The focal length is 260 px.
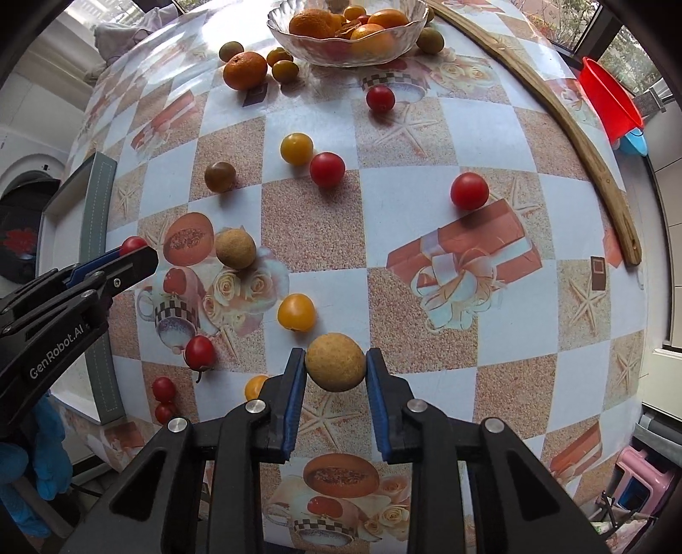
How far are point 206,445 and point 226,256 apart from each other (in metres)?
0.11

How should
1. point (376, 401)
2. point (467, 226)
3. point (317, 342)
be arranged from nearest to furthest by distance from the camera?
point (376, 401) → point (317, 342) → point (467, 226)

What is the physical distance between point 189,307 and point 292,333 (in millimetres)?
83

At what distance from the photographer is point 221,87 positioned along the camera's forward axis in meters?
0.18

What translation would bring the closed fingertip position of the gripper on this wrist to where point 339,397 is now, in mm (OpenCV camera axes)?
(2, 29, 23)

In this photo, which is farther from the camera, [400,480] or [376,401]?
[400,480]

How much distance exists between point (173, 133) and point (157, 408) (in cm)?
24.7

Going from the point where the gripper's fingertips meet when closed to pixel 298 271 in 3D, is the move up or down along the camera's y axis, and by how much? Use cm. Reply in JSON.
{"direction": "up", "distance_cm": 4.8}

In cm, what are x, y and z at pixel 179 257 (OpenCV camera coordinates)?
(-11.8, -2.6, 17.4)

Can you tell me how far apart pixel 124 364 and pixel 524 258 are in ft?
1.12

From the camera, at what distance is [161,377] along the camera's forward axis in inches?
6.51

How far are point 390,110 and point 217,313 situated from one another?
0.613 ft

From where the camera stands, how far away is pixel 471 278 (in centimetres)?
14.0

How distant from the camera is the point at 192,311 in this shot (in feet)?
0.56

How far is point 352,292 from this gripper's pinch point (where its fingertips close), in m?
0.04

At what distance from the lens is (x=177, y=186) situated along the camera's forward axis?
177 mm

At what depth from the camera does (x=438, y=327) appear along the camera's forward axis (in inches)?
5.65

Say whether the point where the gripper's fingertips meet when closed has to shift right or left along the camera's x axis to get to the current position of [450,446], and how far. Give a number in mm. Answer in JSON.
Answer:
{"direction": "right", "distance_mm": 29}

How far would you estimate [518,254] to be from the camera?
0.443 feet

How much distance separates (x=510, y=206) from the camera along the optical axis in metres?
0.14

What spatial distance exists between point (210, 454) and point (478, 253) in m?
0.16

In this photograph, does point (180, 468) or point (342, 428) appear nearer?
point (180, 468)

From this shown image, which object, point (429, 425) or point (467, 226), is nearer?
point (429, 425)

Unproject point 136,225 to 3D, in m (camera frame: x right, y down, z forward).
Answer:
(-0.182, -0.061, 0.185)

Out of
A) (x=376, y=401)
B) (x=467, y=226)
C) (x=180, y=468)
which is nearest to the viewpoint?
(x=180, y=468)

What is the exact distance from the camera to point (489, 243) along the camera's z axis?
0.14m

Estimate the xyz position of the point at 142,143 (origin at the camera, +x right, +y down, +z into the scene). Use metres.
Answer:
(-0.207, -0.159, 0.191)
